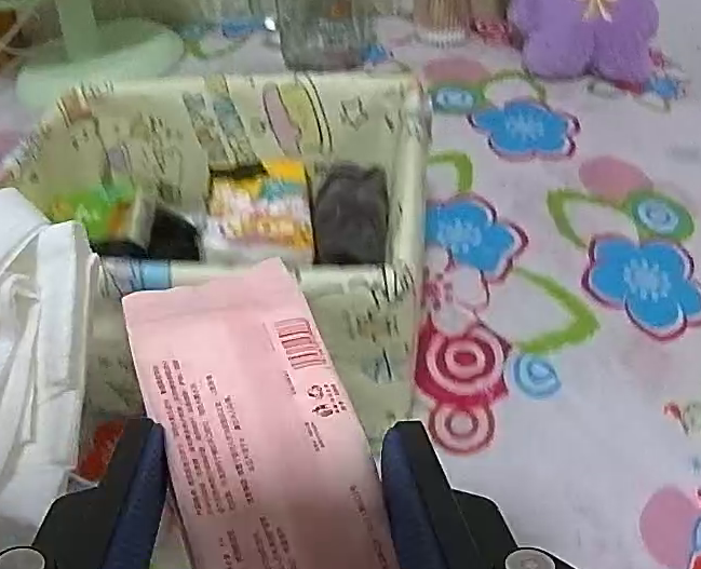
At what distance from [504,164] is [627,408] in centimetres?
20.2

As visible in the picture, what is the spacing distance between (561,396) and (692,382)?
0.233 ft

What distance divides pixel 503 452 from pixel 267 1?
0.548m

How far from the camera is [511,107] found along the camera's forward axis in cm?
49.5

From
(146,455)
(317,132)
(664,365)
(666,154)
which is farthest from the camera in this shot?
(666,154)

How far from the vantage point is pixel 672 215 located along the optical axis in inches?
15.30

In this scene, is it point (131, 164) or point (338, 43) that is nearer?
point (131, 164)

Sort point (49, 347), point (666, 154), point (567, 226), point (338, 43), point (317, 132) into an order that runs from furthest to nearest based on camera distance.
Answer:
point (338, 43)
point (666, 154)
point (567, 226)
point (317, 132)
point (49, 347)

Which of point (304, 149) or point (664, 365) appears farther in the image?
point (304, 149)

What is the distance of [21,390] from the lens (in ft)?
0.429

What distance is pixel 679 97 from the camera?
510 mm

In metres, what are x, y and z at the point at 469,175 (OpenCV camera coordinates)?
(0.078, -0.070, 0.427)

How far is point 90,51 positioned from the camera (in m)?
0.568

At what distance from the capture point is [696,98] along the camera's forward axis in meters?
0.507

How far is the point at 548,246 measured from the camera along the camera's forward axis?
14.60 inches

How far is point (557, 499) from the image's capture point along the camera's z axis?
0.256m

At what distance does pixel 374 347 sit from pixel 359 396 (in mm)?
31

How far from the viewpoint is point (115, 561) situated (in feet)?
0.253

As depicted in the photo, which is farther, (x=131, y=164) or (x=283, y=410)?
(x=131, y=164)

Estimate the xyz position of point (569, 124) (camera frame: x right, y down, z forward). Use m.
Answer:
(0.167, -0.118, 0.472)

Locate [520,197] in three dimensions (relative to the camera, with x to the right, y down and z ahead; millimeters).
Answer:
(107, -54, 406)

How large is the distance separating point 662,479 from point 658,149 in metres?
0.277

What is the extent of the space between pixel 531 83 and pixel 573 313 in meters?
0.268
